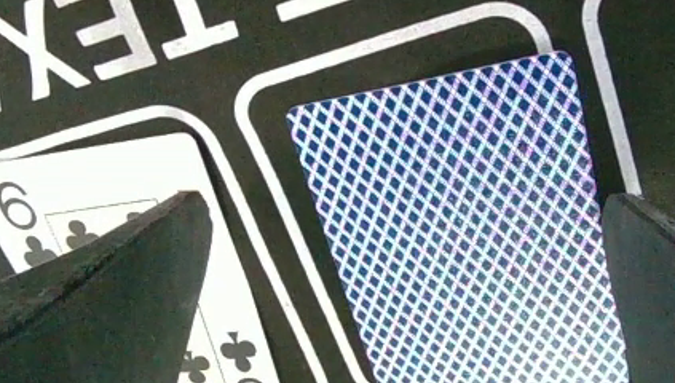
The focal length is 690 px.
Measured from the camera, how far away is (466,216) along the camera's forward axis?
0.157 metres

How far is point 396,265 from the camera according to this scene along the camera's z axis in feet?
0.547

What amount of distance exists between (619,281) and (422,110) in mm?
54

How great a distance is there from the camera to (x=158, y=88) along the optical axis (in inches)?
6.30

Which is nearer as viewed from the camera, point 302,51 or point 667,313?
point 667,313

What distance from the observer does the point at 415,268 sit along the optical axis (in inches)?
6.54

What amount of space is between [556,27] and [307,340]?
0.101 meters

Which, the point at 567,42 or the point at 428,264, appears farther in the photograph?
the point at 428,264

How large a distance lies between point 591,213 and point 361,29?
6.5cm

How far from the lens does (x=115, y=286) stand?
10.9cm

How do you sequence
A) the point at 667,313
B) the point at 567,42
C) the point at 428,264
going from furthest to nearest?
the point at 428,264, the point at 567,42, the point at 667,313

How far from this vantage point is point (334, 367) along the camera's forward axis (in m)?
0.185

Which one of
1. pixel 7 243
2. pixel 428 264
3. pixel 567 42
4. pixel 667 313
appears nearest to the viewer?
pixel 667 313

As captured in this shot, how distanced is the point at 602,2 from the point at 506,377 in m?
0.096

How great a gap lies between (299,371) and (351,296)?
29 mm

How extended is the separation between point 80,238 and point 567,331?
0.124 metres

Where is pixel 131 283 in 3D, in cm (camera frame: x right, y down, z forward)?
(-3.2, 1.4, 11.4)

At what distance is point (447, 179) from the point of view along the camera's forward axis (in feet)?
0.504

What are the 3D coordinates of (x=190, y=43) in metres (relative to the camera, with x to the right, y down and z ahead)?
(-0.032, -0.033, 0.153)

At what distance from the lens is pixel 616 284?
0.444 feet

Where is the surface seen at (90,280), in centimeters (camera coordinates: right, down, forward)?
(-3.4, 1.2, 10.1)

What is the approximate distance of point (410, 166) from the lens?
154 mm

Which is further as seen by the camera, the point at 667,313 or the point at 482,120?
the point at 482,120
